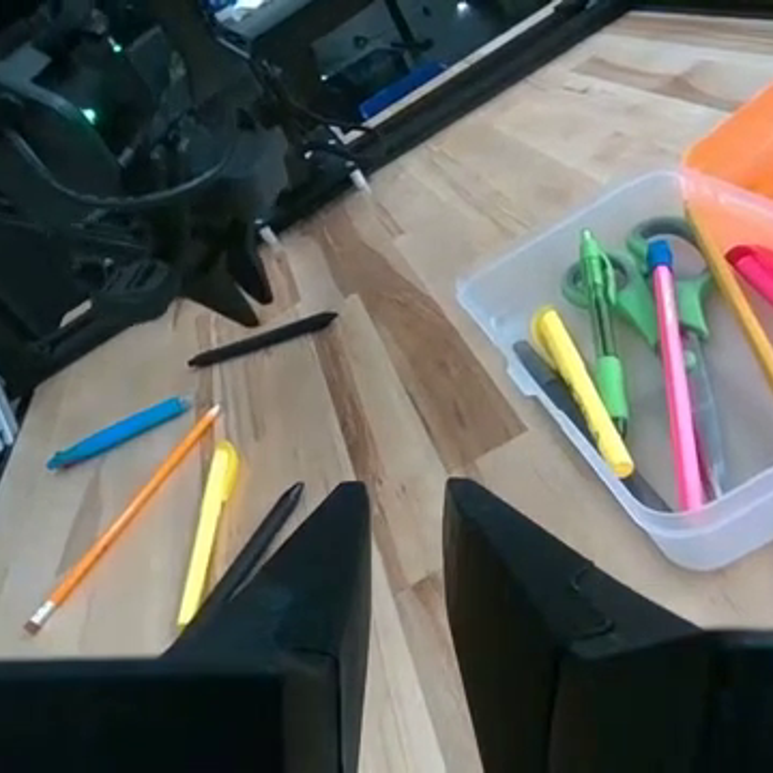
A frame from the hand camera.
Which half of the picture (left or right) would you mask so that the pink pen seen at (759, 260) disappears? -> Right.
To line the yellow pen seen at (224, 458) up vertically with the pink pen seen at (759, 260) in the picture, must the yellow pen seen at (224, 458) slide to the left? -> No.
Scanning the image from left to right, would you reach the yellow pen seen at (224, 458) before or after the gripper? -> Before.
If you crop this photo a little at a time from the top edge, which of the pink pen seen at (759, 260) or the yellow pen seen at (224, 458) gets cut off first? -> The pink pen.
